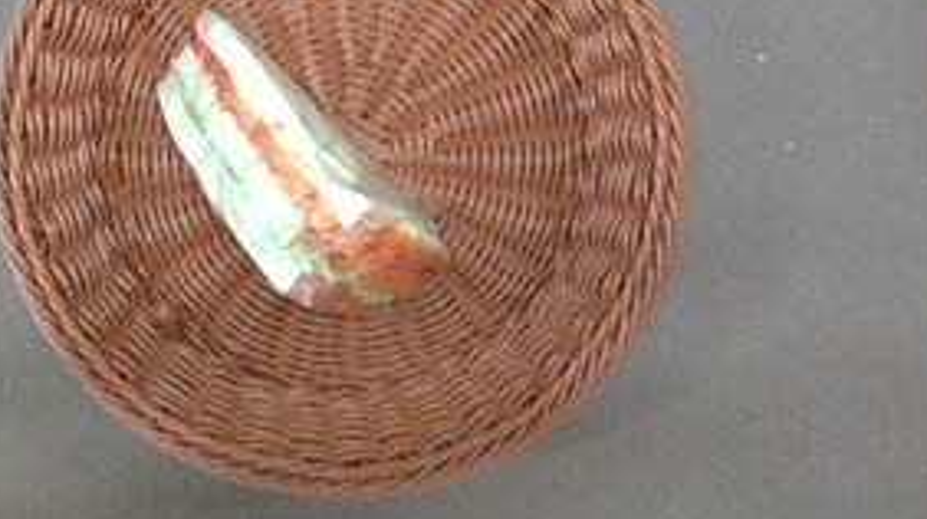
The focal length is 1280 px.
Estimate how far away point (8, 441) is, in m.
0.611
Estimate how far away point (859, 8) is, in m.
0.574
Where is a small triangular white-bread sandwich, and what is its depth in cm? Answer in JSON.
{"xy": [294, 169], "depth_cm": 48.0}
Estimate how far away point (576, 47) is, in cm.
54.9
